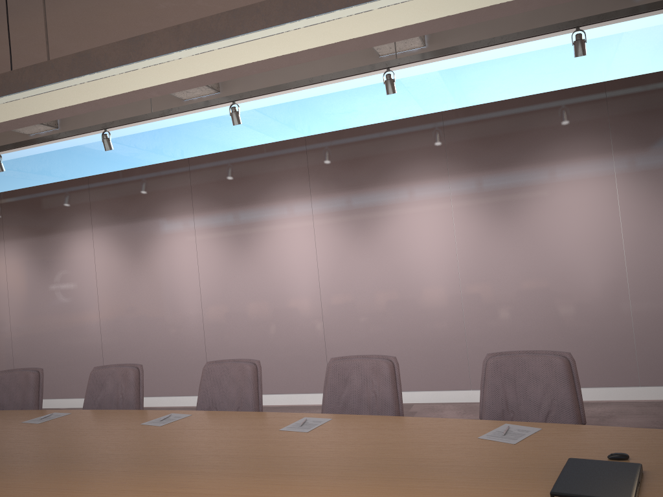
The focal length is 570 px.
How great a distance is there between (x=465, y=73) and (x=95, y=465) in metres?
5.33

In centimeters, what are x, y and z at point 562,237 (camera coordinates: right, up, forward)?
(227, 10, 562)

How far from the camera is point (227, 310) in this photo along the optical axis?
6.87 meters

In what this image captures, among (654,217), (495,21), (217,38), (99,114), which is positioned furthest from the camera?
(99,114)

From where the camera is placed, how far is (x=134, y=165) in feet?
25.3

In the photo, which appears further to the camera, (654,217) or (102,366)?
(654,217)

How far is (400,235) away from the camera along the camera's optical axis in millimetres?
6165

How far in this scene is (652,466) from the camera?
190cm

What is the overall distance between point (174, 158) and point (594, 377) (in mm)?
5549

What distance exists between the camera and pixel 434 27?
13.0 ft

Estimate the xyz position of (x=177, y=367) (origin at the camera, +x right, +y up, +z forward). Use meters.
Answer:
(-1.90, -1.48, 7.11)

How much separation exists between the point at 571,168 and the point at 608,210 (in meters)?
0.53

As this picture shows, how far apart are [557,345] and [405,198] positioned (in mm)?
2114

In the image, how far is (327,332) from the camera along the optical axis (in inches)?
254

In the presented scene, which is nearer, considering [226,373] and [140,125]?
[226,373]

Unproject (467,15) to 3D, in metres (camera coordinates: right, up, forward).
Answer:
(0.90, 1.55, 3.82)

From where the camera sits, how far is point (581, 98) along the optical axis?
18.3 ft

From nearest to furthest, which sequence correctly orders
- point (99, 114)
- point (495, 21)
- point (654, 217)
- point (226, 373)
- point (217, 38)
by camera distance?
point (217, 38) < point (226, 373) < point (654, 217) < point (495, 21) < point (99, 114)

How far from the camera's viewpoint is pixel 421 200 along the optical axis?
609 centimetres

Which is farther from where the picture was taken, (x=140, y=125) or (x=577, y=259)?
(x=140, y=125)

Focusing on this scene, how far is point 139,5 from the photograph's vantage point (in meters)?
3.25

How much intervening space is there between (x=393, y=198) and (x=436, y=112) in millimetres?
1108

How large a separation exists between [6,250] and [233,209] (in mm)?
3642
